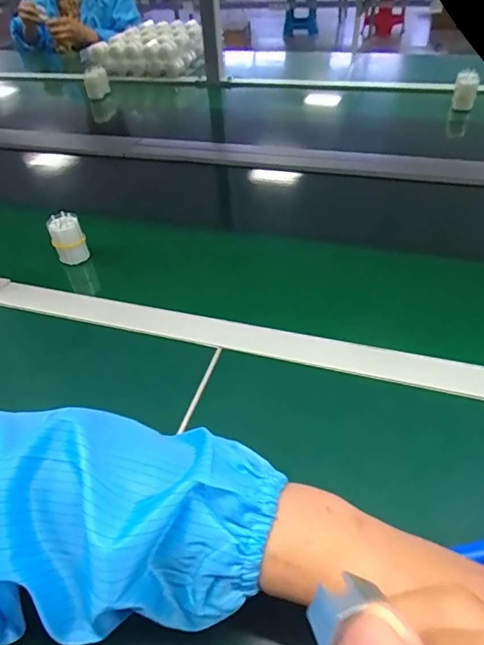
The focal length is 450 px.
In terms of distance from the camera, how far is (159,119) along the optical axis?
1.332 metres

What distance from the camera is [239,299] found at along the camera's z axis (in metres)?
0.942

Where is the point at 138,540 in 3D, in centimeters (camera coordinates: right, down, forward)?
(-4.9, 10.4, 21.2)

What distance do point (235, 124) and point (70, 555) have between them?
1.334m

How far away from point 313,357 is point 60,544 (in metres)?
0.279

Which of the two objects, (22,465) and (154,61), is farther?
(154,61)

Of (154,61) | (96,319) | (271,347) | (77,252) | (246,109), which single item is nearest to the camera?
(271,347)

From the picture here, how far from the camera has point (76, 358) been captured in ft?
1.961

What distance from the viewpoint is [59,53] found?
1.812 metres

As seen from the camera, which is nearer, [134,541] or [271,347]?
[134,541]

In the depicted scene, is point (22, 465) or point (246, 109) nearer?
point (22, 465)

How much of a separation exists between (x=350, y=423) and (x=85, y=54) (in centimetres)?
137.5

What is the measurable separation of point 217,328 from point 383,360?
0.589 ft

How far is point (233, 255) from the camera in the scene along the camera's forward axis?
2.874 ft

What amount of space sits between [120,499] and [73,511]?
0.031m

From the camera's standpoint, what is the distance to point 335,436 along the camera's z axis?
0.428 m

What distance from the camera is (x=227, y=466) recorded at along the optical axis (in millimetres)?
241

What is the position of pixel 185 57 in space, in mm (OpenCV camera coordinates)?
(-158, -739, 1254)

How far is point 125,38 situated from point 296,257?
104.9 centimetres

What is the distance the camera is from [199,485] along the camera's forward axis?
0.717 ft

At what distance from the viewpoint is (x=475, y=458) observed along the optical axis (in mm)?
415

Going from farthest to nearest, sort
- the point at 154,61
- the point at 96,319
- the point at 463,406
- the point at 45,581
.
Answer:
1. the point at 154,61
2. the point at 96,319
3. the point at 463,406
4. the point at 45,581

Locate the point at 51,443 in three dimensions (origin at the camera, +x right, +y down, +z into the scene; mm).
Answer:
(-106, 67, 249)
